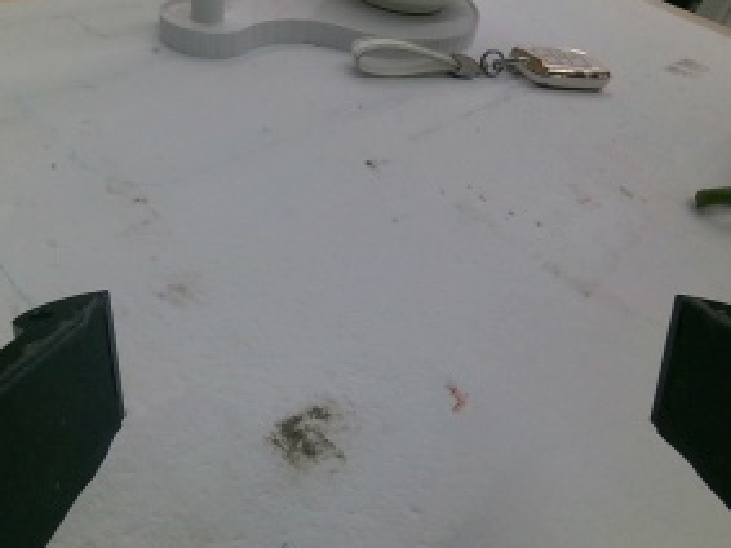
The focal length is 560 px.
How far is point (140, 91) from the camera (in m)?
0.30
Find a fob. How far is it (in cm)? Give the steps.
Pixel: (561, 68)
Edge pixels: (509, 62), (607, 73)
Size in pixels = √((607 - 509)² + (73 - 62)²) = 99 px
Real size ≈ 6.8 cm
Depth = focal length × real size / size in pixels = 560 × 6.8 / 99 = 38.5 cm
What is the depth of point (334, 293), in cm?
22.3
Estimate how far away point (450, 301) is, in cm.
23.1
